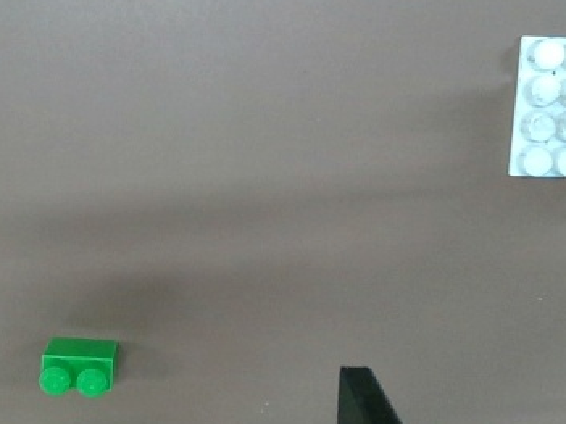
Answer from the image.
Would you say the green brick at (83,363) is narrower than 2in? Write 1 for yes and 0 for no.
0

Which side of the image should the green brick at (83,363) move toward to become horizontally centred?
Right

